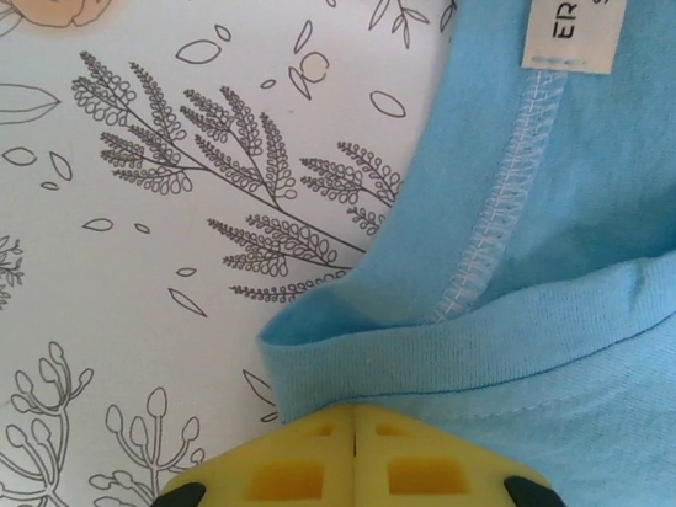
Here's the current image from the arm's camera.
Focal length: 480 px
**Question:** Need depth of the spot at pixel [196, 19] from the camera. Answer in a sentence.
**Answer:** The spot at pixel [196, 19] has a depth from the camera of 97 mm.

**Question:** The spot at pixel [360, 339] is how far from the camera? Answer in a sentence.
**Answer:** The spot at pixel [360, 339] is at a depth of 91 mm.

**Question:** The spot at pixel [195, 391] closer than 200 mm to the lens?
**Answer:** yes

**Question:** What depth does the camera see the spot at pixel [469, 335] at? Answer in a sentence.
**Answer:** In this image, the depth of the spot at pixel [469, 335] is roughly 91 mm.

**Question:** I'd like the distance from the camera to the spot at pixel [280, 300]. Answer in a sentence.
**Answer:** The spot at pixel [280, 300] lies at roughly 97 mm from the camera.

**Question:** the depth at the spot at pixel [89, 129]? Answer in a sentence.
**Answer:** The spot at pixel [89, 129] has a depth from the camera of 98 mm.

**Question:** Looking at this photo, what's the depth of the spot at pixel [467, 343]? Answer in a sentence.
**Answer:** The scene depth at the spot at pixel [467, 343] is 90 mm.

